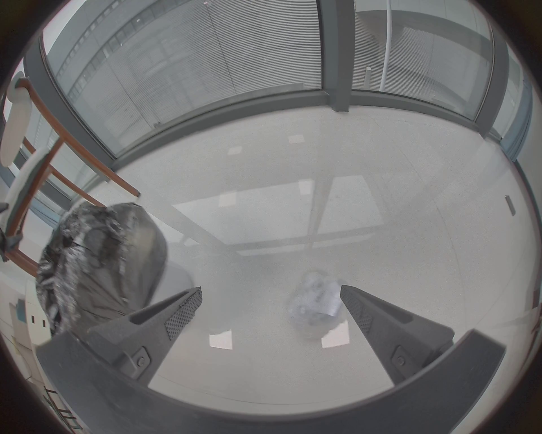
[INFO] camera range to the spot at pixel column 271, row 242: 299 millimeters.
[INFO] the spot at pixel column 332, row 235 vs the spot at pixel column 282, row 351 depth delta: 88 millimeters.
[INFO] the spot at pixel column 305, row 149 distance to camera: 416 millimeters.
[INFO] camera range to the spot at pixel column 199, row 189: 417 millimeters.
